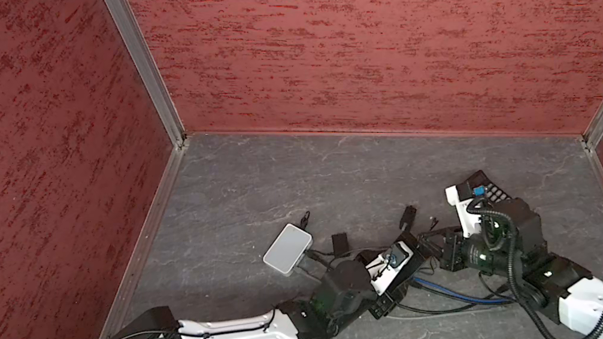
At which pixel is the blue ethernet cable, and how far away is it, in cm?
(431, 285), 94.7 cm
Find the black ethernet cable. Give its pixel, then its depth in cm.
(312, 253), 98.0 cm
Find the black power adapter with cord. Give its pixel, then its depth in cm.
(339, 241), 100.7 cm
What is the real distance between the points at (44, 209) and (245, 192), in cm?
43.7
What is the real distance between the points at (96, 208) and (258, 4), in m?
0.558
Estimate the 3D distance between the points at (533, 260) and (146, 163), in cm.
95.1
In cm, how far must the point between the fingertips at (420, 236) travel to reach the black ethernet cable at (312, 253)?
29.2
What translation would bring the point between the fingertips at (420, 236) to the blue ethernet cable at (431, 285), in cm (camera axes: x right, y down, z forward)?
4.3, 12.7, 14.9
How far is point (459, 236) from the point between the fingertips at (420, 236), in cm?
10.7
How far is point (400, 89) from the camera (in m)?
1.145
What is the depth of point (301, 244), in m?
0.983
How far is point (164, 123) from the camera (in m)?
1.202
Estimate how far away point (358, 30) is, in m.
1.009
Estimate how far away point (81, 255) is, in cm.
86.2
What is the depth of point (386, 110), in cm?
119.9
